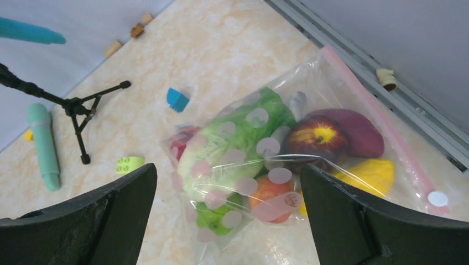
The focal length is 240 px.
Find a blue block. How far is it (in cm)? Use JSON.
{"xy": [176, 99], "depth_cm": 44.0}
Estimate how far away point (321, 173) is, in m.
0.123
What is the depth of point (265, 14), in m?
0.468
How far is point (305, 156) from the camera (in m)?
0.263
